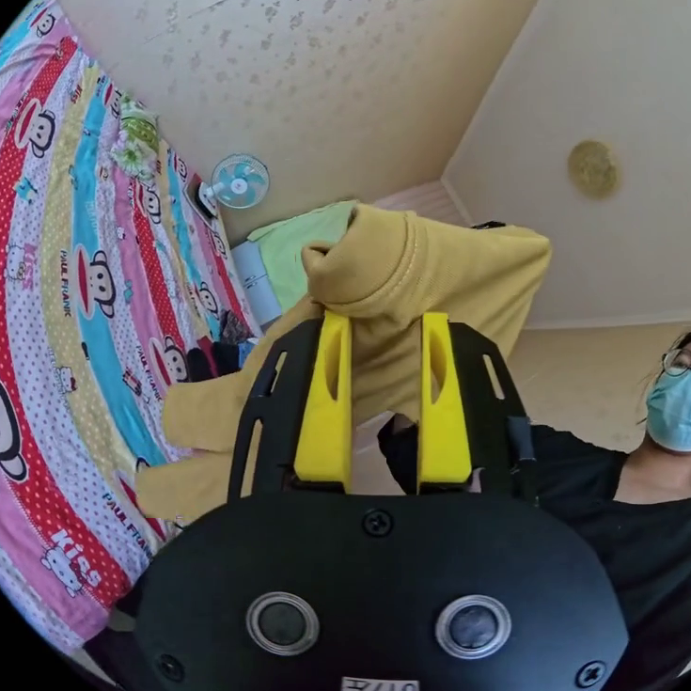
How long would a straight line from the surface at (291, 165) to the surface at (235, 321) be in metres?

1.25m

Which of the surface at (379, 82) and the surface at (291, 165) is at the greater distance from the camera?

The surface at (291, 165)

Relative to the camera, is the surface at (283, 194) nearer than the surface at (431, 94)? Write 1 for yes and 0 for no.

0

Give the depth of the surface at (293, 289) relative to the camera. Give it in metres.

2.35m

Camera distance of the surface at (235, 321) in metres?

1.35m

